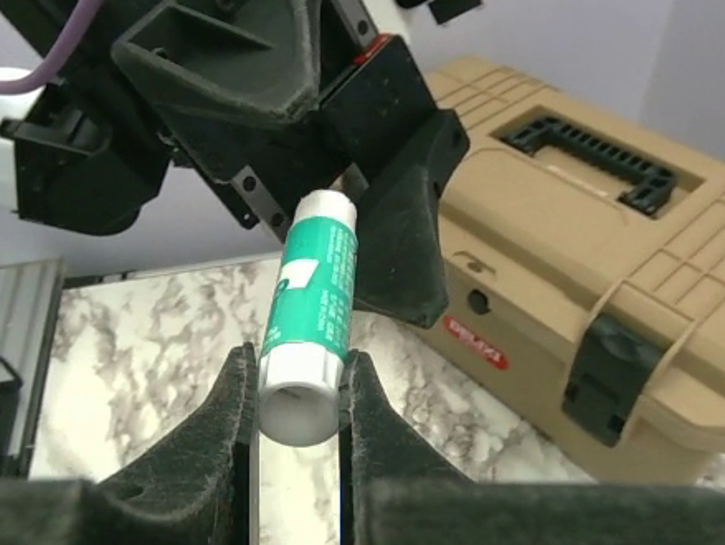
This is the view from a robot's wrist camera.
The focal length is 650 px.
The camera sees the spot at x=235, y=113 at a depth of six inches.
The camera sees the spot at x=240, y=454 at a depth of three inches.
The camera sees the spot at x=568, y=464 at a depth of twenty-three inches.
